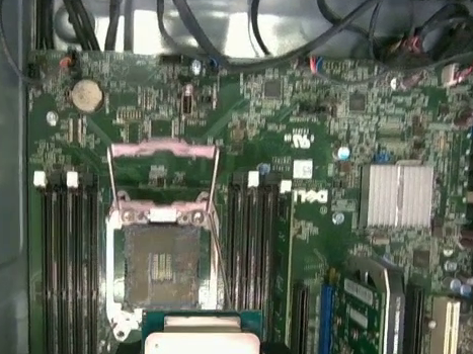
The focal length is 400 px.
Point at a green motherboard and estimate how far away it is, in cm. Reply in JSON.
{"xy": [287, 156], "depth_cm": 27.3}
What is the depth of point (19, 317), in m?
0.271
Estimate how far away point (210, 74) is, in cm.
26.7
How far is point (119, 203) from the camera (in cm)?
26.5
